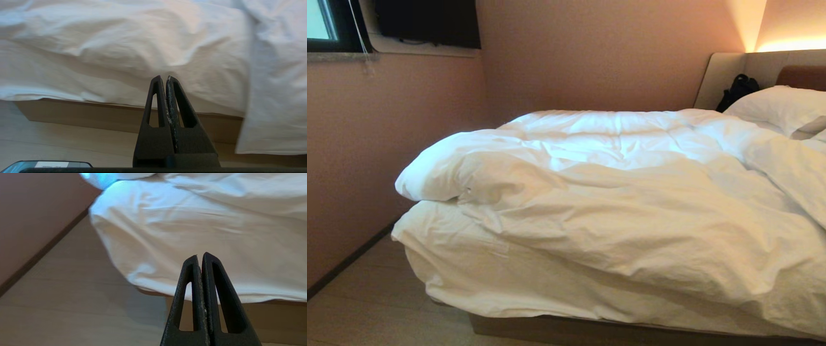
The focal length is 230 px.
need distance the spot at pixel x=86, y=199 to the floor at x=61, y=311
Looks like 1.10 m.
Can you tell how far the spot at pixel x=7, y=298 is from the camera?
It's 1.16 m away.
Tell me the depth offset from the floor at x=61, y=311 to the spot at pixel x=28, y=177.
The spot at pixel x=28, y=177 is farther by 0.30 m.
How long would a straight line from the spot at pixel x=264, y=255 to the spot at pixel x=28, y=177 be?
Somewhere around 1.32 m.
